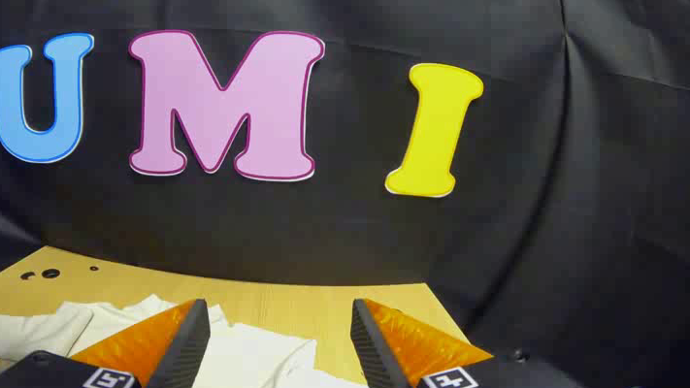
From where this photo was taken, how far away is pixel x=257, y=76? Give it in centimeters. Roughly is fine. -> Roughly 49 centimeters.
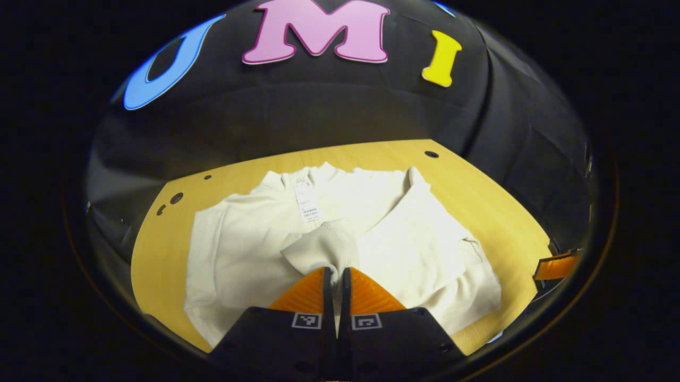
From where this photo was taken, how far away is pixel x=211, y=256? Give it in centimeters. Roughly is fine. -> Roughly 20 centimeters.
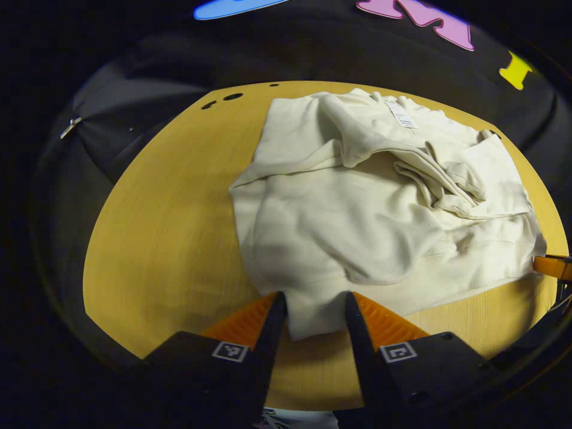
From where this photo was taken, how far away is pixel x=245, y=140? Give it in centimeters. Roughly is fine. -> Roughly 26 centimeters.
